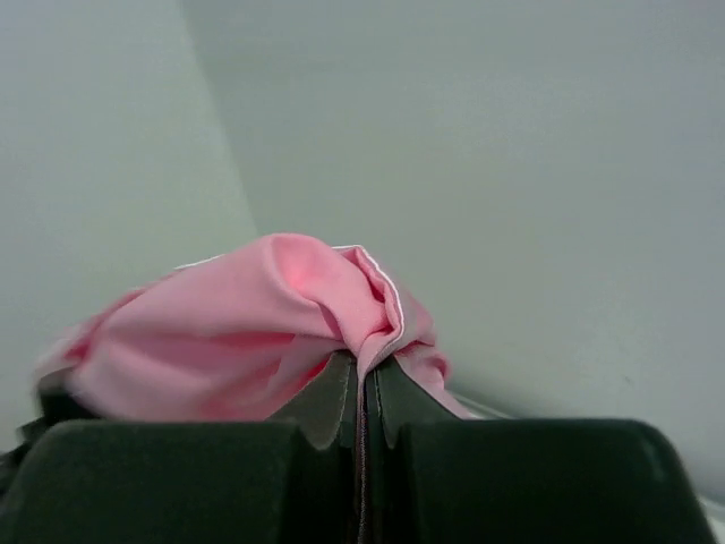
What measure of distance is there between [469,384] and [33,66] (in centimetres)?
86.8

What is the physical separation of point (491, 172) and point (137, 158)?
0.612m

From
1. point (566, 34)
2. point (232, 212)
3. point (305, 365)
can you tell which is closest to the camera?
point (305, 365)

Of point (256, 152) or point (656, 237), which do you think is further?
point (256, 152)

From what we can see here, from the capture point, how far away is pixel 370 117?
0.652m

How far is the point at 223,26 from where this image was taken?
2.442 feet

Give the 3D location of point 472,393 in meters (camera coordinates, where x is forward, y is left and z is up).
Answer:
(0.827, -0.195, -0.221)

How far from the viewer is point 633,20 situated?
409mm

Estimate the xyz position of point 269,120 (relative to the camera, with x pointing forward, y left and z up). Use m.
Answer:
(0.793, 0.177, 0.276)

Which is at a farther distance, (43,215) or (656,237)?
(43,215)

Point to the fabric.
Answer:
[250, 329]

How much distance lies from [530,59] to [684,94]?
5.99 inches

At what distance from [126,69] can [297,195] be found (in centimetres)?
35.1

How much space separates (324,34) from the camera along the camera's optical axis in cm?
63.0

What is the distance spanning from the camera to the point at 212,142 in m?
0.885

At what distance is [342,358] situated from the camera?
4.68 inches

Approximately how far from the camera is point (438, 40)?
0.533 metres

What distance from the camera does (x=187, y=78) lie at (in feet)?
2.684
